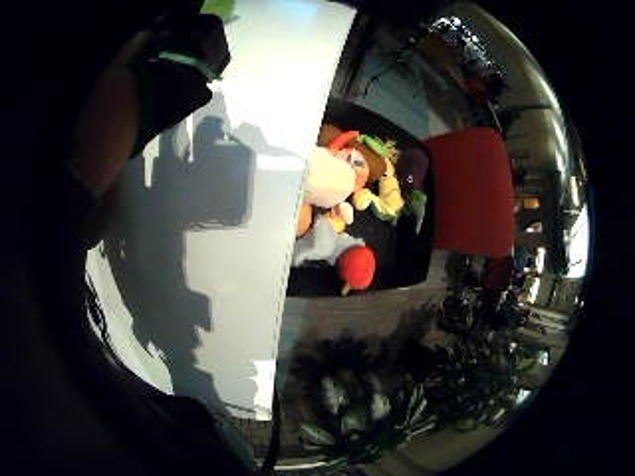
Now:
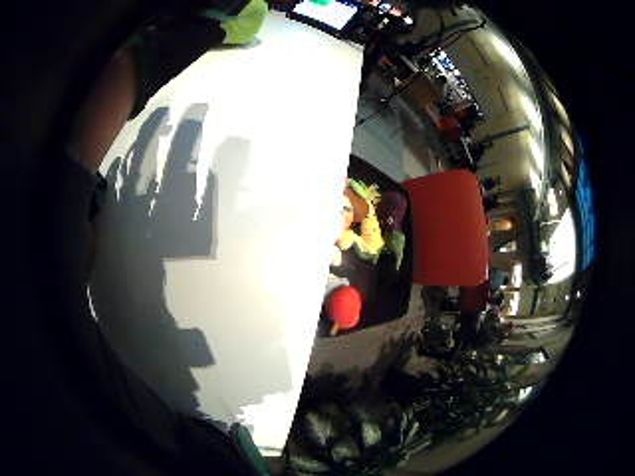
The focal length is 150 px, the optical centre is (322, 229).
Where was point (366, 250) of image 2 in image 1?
[384, 211]
